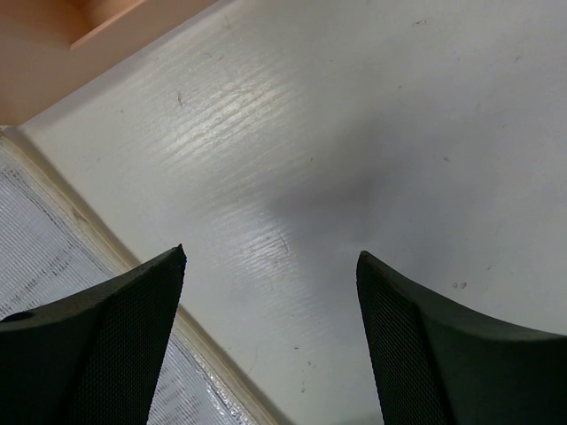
I need to know: is the spot at pixel (292, 351) over 50 centimeters from the camera? (yes/no)
Answer:
No
I need to know: is the spot at pixel (293, 84) over 16 centimeters from the camera? (yes/no)
Answer:
Yes
I need to know: is the spot at pixel (353, 67) over 8.1 centimeters from the camera? (yes/no)
Answer:
Yes
I need to know: is the spot at pixel (409, 272) over 41 centimeters from the camera? (yes/no)
Answer:
No
I need to know: is the spot at pixel (136, 316) over 24 centimeters from the camera? (yes/no)
Answer:
No
I need to know: is the spot at pixel (274, 166) over 12 centimeters from the camera? (yes/no)
Answer:
Yes
What's the depth of the spot at pixel (518, 305) in this frame? Round it.
Answer:
22 centimeters
Judging from the image, how far is the spot at pixel (274, 166) from the spot at pixel (518, 305)? Round it.
Answer:
18 centimeters
